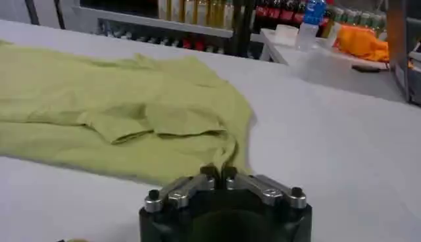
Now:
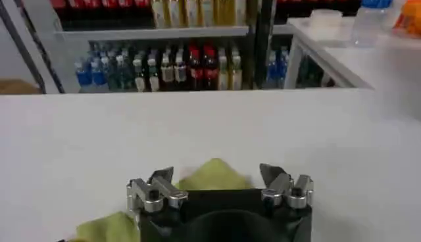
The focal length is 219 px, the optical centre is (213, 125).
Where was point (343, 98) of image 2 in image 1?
[267, 66]
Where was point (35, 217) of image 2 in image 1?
[78, 71]
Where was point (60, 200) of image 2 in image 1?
[91, 69]
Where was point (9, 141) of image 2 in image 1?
[57, 47]
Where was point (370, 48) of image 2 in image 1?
[306, 52]
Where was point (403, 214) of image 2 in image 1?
[262, 99]
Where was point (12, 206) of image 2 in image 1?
[66, 67]
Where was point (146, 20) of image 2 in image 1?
[151, 11]
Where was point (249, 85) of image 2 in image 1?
hidden
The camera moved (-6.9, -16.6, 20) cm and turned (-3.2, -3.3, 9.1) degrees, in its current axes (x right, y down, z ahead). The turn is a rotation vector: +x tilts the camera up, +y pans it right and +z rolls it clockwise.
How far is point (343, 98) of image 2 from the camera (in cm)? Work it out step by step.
In image 1: (267, 66)
Lens distortion: small
With the camera's turn undone = (267, 66) rotated by (3.2, 3.3, -9.1) degrees = (270, 43)
Shift in x = 270 − 343 = -73 px
Pixels from centre = 270 − 213 = 57 px
Depth = (focal length × move right − pixels from centre × move ahead) ÷ shift = (219 × (-6.9) − 57 × 20) ÷ (-73) = (-1511.1 − 1140) ÷ (-73) = -2651.1 ÷ (-73) = 36.3 cm
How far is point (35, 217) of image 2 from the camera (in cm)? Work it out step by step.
In image 1: (78, 71)
Lens distortion: small
With the camera's turn undone = (78, 71) rotated by (3.2, 3.3, -9.1) degrees = (86, 81)
Shift in y = 81 − 217 = -136 px
Pixels from centre = 81 − 125 = -44 px
Depth = (focal length × move down − pixels from centre × move ahead) ÷ shift = (219 × (-16.6) − (-44) × 20) ÷ (-136) = (-3635.4 − (-880)) ÷ (-136) = -2755.4 ÷ (-136) = 20.3 cm
